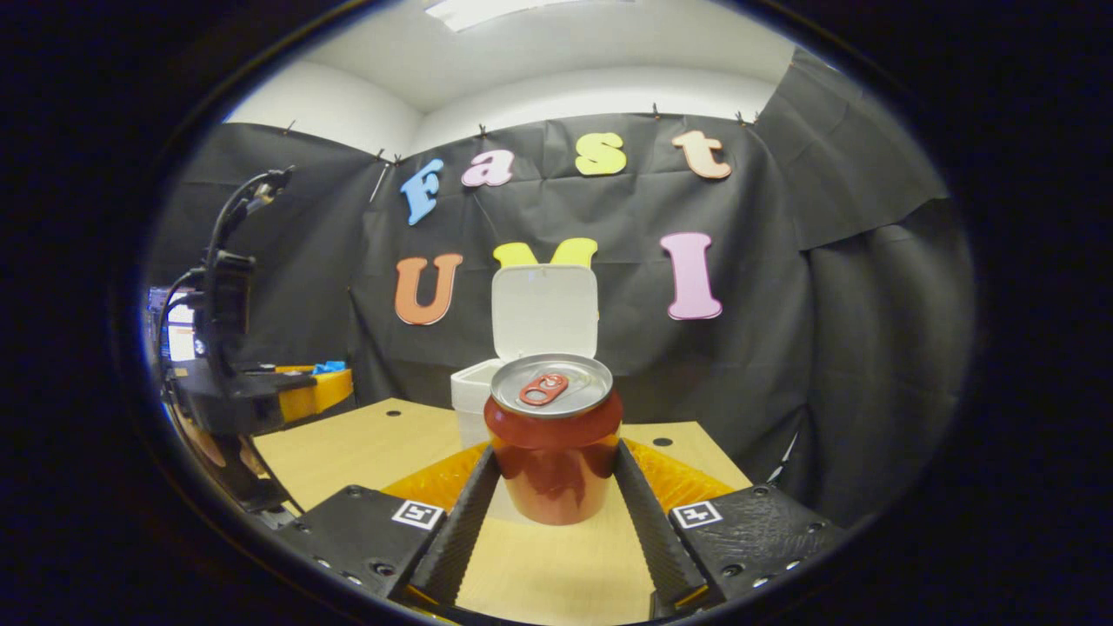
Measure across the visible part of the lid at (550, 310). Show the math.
Actual size ≈ 19.7 cm
Edge pixels: (492, 314), (597, 308)
Size in the image = √((597 − 492)² + (314 − 308)²) = 105 px
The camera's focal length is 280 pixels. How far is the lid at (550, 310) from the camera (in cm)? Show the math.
Depth = focal length × actual size / size in the image = 280 × 19.7 / 105 = 52.5 cm
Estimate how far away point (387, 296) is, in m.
0.979
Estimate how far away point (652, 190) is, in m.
0.818
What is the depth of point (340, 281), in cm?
93.1
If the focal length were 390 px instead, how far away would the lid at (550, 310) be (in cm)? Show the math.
Depth = focal length × actual size / size in the image = 390 × 19.7 / 105 = 73.2 cm
